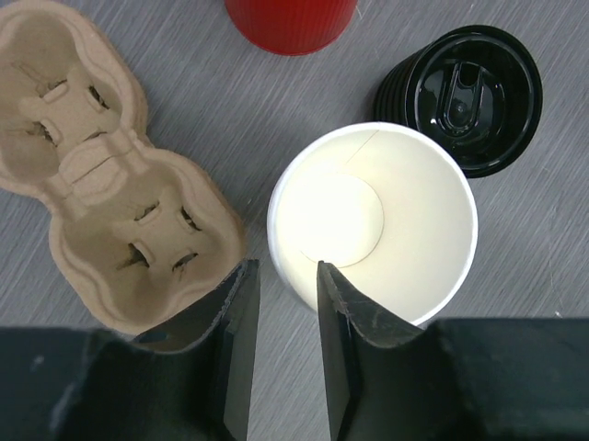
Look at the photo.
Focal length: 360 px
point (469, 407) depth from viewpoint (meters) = 0.030
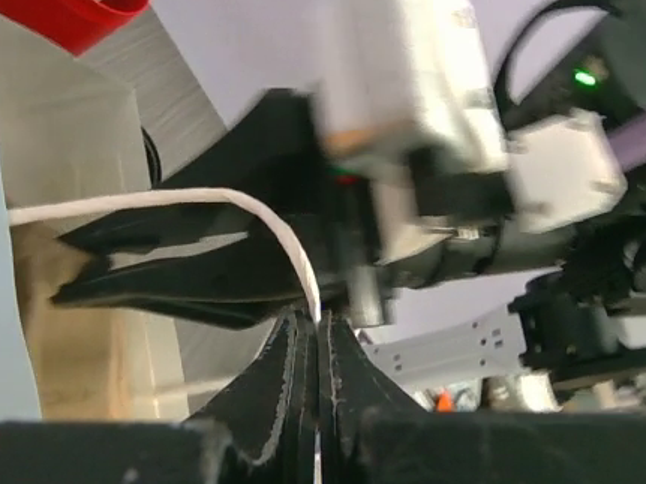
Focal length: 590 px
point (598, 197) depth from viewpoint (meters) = 0.115
